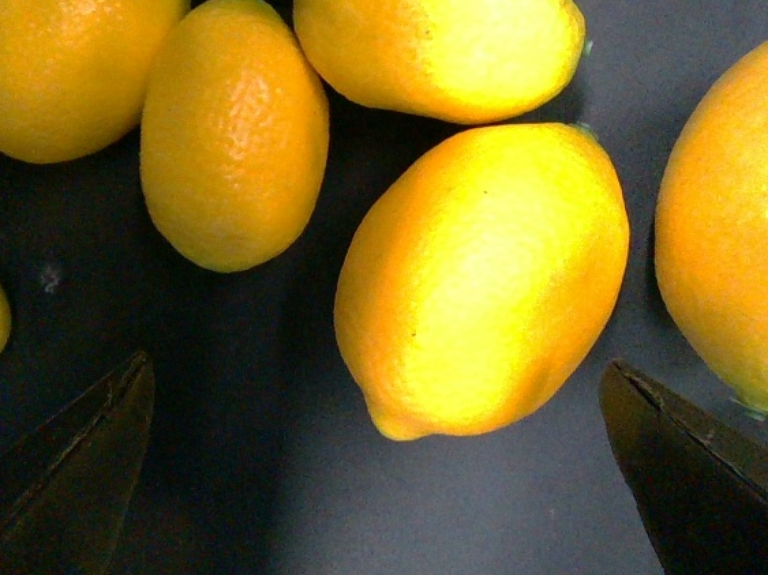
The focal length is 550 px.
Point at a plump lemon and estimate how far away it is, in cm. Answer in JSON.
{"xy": [480, 277], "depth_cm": 11.6}
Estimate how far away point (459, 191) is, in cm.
12.1
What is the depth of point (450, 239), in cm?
11.8
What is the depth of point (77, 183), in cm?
21.1
